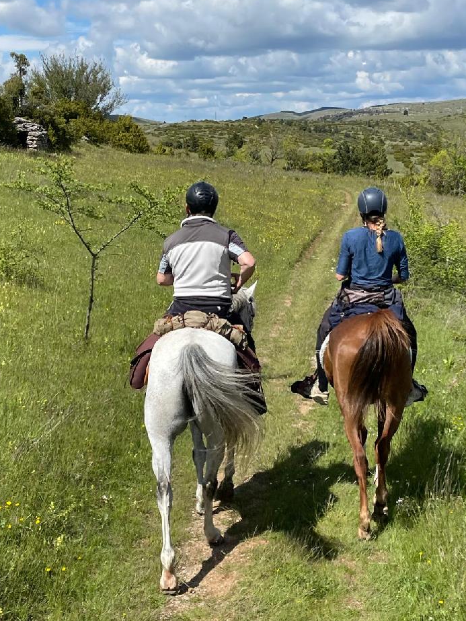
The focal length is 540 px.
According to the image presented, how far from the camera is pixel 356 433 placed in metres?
5.25

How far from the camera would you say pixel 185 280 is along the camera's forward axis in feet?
17.0

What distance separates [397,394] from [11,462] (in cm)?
380

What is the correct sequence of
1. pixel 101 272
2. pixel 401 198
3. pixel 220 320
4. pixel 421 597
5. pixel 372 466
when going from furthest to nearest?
1. pixel 401 198
2. pixel 101 272
3. pixel 372 466
4. pixel 220 320
5. pixel 421 597

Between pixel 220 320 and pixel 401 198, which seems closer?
pixel 220 320

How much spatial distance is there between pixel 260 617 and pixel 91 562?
1.50m

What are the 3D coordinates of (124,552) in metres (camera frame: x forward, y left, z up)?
(4.94, 0.98, -2.19)

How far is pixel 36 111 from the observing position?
34.5m

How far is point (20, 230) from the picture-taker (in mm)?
12993

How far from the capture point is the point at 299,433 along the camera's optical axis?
24.9 ft

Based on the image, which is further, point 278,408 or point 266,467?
point 278,408

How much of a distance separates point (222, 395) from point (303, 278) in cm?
1270

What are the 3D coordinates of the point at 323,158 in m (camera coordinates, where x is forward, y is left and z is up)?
(75.14, -12.68, 21.36)

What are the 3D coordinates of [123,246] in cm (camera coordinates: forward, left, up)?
(1575, 320, 187)

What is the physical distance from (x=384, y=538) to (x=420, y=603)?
1.00 m

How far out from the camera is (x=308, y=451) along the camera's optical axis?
23.0 feet

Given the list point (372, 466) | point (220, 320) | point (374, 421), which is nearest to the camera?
point (220, 320)

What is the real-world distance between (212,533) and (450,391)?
4.51m

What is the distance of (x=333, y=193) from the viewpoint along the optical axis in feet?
127

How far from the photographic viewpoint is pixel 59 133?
113 ft

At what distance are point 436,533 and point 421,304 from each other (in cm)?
936

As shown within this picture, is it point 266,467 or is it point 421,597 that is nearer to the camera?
point 421,597

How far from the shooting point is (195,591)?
464cm
